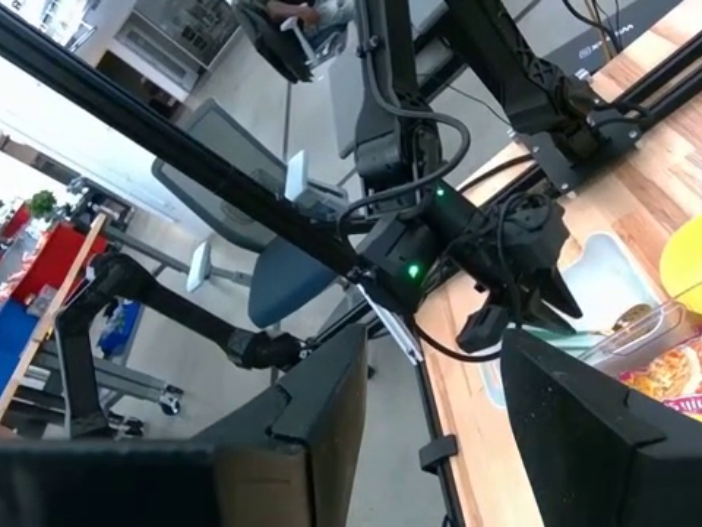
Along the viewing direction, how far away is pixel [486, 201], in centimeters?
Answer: 76.0 cm
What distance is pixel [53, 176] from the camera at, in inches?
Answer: 181.7 in
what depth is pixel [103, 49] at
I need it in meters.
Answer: 4.851 m
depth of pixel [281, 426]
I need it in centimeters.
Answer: 6.3 cm
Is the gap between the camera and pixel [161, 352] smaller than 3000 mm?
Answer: no
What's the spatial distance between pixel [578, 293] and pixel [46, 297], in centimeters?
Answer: 307.5 cm
